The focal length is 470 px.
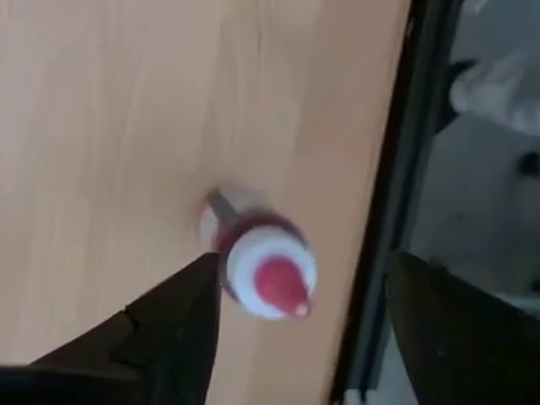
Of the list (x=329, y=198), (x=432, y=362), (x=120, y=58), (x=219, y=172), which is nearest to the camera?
(x=432, y=362)

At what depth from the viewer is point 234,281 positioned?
16.1 cm

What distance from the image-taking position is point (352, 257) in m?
0.28

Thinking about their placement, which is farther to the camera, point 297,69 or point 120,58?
point 297,69

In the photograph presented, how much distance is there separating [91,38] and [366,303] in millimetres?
208

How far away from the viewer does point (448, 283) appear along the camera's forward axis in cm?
8.9

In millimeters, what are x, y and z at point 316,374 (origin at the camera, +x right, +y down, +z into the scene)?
(27, 102, 281)

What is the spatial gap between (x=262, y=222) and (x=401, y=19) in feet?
0.53

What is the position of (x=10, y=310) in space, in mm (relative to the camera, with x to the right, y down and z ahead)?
(-128, 53, 223)

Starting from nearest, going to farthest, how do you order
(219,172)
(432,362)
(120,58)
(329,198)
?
1. (432,362)
2. (120,58)
3. (219,172)
4. (329,198)

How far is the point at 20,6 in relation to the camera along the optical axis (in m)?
0.20

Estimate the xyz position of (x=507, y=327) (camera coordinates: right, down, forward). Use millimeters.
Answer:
(35, 19, 71)

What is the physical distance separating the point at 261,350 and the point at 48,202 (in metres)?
0.14

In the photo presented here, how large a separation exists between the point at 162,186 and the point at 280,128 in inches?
2.75

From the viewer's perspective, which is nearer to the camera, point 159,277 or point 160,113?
point 159,277

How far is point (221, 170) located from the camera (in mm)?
244

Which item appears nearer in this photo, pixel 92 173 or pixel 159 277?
pixel 159 277

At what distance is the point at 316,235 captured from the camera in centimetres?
26.7

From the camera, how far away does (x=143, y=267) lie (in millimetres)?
240

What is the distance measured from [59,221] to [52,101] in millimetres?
58

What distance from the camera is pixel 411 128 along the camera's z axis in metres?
0.27

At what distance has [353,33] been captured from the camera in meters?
0.26

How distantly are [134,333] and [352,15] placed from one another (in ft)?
0.76
